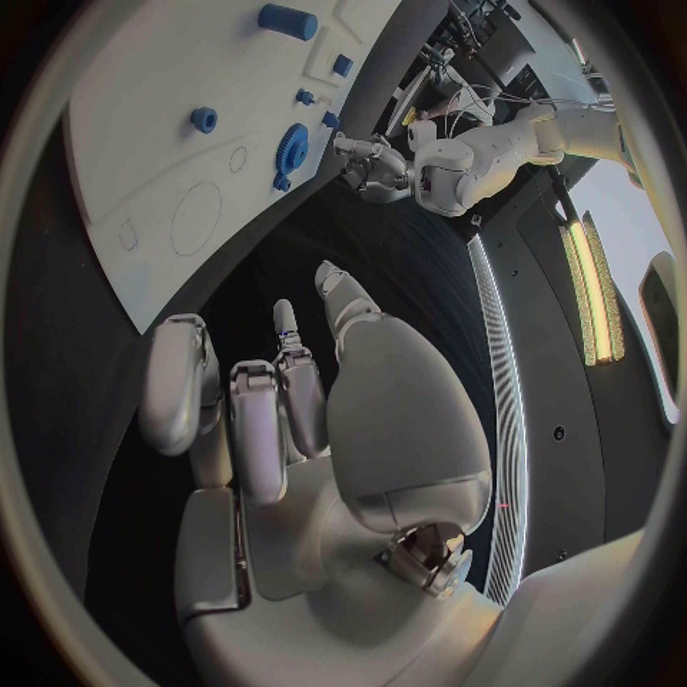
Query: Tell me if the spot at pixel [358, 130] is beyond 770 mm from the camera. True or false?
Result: False
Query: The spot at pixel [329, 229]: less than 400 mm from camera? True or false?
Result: False
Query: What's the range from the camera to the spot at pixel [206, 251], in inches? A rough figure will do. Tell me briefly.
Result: From the viewpoint of this photo, the spot at pixel [206, 251] is 7 in away.
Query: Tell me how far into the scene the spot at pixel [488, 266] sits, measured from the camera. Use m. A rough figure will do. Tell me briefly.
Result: The range from the camera to the spot at pixel [488, 266] is 1.86 m.
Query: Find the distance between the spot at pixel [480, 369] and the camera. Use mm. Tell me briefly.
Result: Along the camera's viewing axis, the spot at pixel [480, 369] is 1246 mm out.
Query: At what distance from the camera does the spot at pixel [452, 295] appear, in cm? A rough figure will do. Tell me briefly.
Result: The spot at pixel [452, 295] is at a depth of 139 cm.
